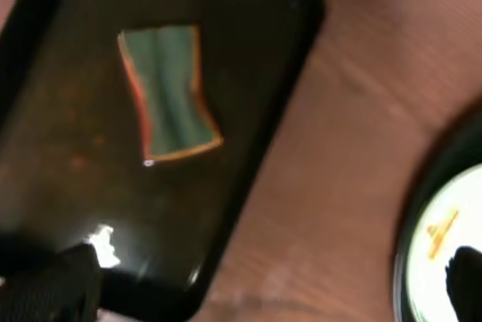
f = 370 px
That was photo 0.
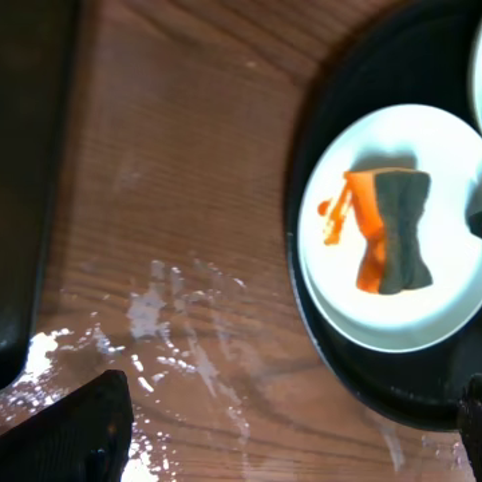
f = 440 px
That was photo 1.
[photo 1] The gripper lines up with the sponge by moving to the right.
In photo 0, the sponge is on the left.
